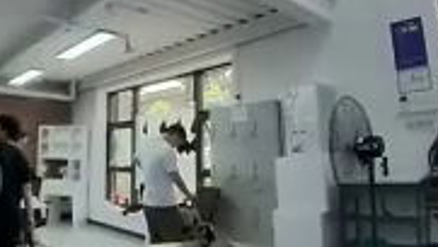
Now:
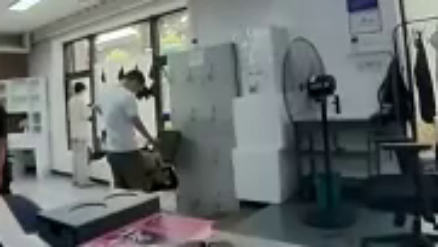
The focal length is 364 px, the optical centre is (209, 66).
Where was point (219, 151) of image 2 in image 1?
[259, 212]
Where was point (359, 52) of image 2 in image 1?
[408, 111]
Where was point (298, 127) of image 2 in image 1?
[344, 189]
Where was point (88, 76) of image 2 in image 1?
[130, 127]
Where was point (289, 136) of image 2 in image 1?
[334, 199]
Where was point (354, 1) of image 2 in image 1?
[402, 58]
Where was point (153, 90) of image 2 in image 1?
[194, 145]
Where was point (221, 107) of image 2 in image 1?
[263, 166]
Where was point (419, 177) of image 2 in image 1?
out of view
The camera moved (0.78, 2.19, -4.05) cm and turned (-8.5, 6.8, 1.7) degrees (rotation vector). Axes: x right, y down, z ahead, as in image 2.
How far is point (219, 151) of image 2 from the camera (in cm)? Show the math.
Match in image 1: (259, 212)
Lens distortion: too large to triangulate
Estimated depth ~ 371.9 cm
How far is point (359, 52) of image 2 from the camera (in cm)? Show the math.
Match in image 1: (408, 111)
Lens distortion: too large to triangulate
Estimated depth ~ 332.6 cm
